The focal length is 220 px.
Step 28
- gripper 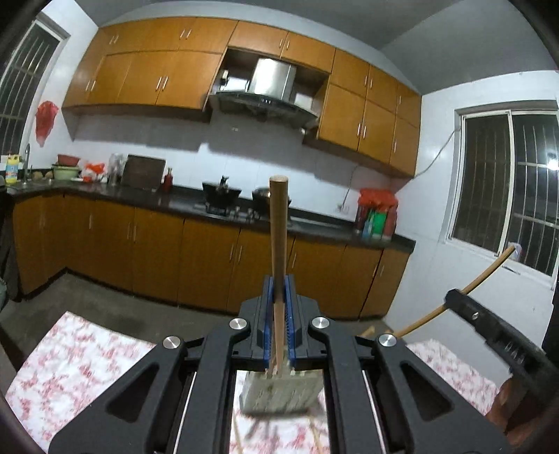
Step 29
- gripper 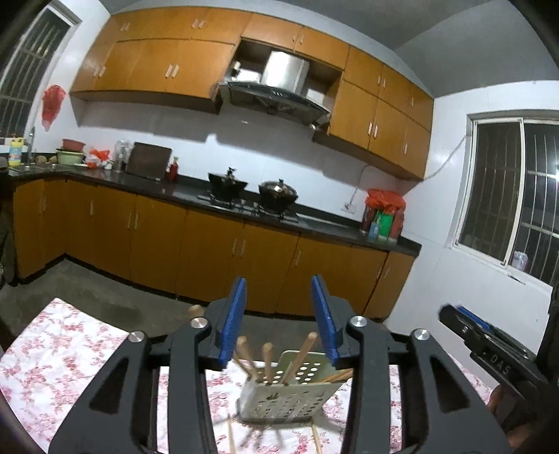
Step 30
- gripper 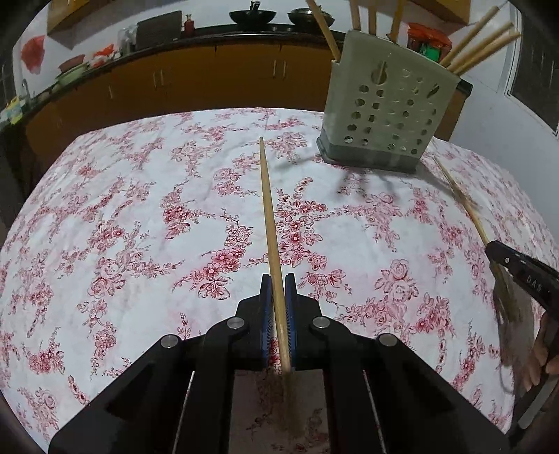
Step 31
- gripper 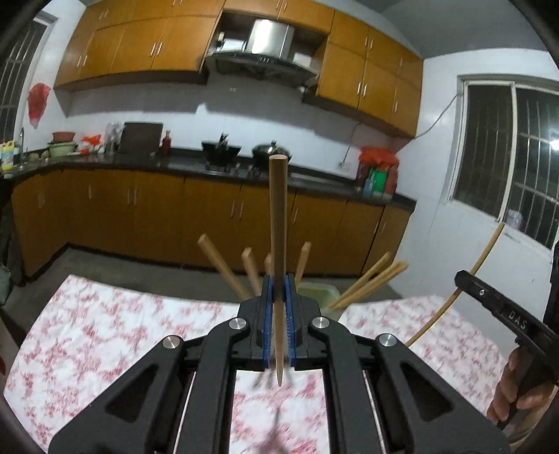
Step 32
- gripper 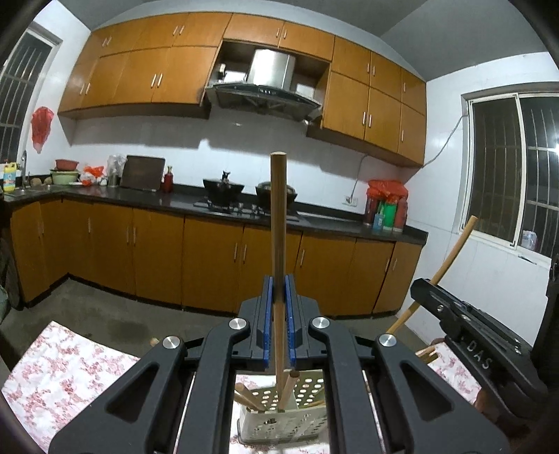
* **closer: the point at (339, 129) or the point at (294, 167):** the point at (339, 129)
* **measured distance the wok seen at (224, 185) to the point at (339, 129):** 96 cm
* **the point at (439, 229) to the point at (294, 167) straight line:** 140 cm
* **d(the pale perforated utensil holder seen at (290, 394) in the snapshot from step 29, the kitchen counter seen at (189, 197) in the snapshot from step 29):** 134 cm
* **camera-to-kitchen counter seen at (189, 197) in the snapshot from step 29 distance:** 134 cm
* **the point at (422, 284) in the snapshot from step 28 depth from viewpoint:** 153 cm
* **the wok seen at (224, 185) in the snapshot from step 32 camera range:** 140 cm
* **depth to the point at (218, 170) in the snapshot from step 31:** 140 cm
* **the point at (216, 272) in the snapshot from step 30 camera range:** 13 cm
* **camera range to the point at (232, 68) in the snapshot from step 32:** 155 cm
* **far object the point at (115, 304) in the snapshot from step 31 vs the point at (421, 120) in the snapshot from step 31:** the point at (421, 120) in the snapshot from step 31
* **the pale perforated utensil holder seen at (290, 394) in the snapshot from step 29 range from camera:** 22 cm
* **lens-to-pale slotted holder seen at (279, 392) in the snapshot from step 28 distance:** 26 cm
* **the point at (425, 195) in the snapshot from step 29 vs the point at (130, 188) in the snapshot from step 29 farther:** the point at (425, 195) in the snapshot from step 29
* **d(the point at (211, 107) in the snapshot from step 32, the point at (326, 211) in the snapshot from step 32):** 142 cm
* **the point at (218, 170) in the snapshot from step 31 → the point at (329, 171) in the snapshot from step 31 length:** 112 cm
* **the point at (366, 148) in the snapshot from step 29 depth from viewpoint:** 159 cm
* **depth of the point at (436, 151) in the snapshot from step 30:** 30 cm
